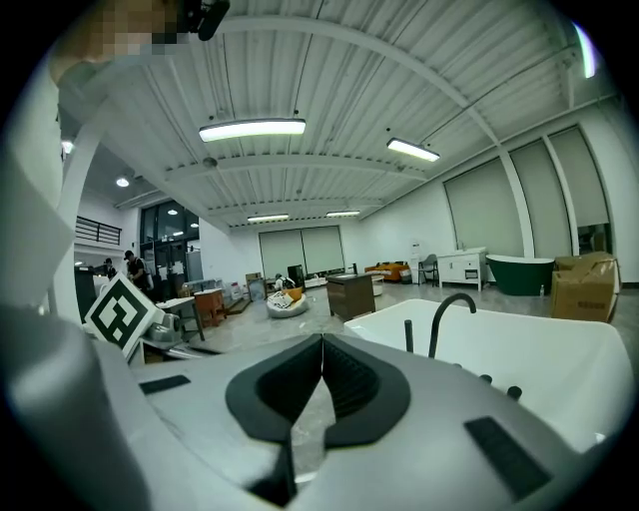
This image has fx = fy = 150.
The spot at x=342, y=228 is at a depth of 6.66 m.
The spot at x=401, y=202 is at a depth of 4.52 m.
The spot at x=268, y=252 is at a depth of 5.80 m.
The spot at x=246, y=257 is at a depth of 5.49 m.
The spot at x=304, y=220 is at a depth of 6.18 m.
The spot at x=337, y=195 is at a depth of 4.32 m.
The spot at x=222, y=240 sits 5.21 m from the camera.
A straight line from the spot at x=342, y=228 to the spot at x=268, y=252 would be 3.39 m long.
